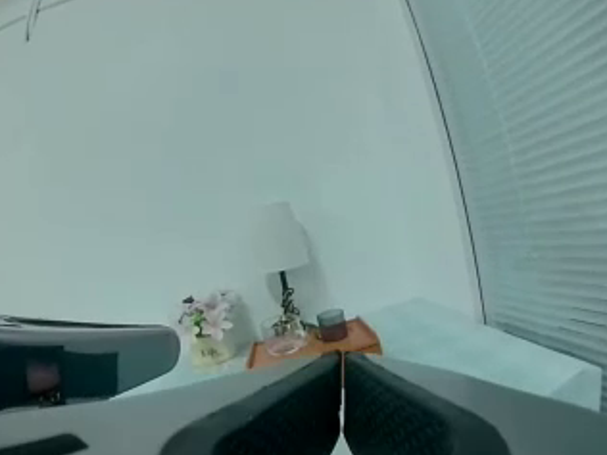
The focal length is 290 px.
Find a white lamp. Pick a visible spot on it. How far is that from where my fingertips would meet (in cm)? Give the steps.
Where the fingertips would meet: pixel (326, 351), depth ≈ 10.7 cm
White lamp: pixel (279, 242), depth ≈ 69.9 cm
Forward = object depth − fingertip depth = 69.9 − 10.7 = 59.2 cm
Right of the fingertips ≈ -15.2 cm
Down from the fingertips ≈ 1.5 cm
Distance = √(forward² + right² + down²) = √(59.2² + (-15.2)² + 1.5²) = 61.1 cm
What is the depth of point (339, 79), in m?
0.915
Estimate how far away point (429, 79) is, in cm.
67.1
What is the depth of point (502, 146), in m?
0.506
